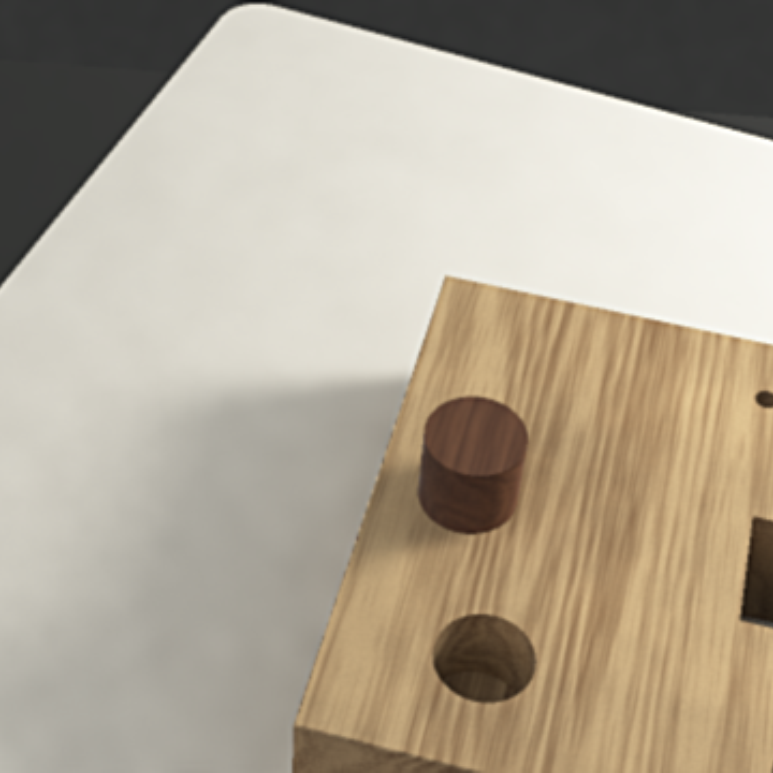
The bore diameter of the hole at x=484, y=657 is 2.9 cm.
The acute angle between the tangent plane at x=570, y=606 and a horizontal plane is 0°.
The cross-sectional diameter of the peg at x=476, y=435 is 3.0 cm.
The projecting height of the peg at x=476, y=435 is 2.7 cm.
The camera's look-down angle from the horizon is 48°.
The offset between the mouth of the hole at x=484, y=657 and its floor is 3.0 cm.
